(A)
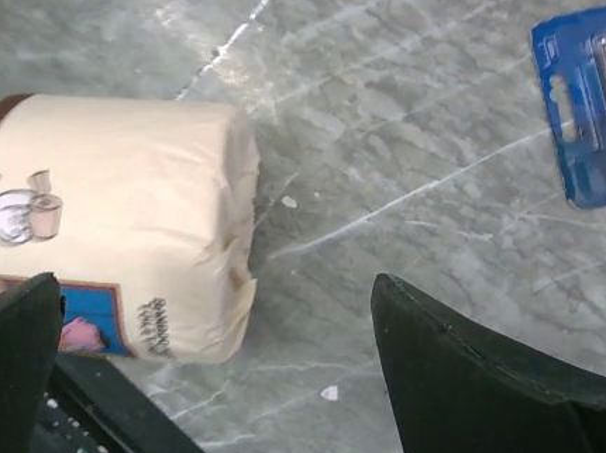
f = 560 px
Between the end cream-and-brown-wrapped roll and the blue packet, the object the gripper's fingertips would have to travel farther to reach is the blue packet.
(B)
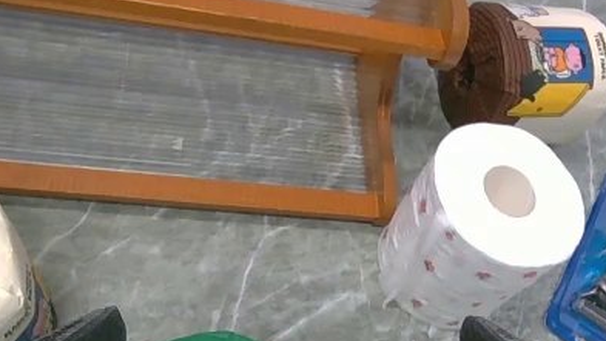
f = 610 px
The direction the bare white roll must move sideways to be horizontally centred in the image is left.
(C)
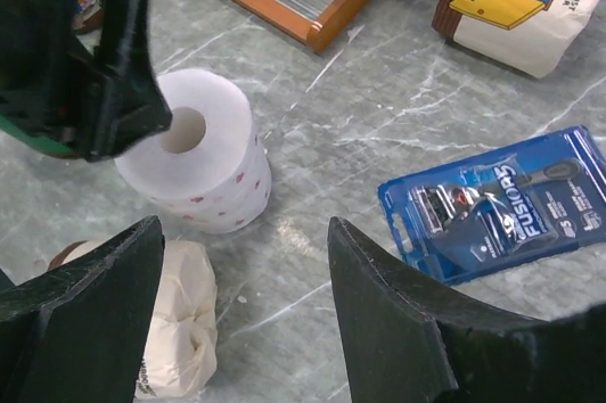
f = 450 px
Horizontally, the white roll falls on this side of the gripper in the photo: left
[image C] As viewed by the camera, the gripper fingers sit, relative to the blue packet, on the left.
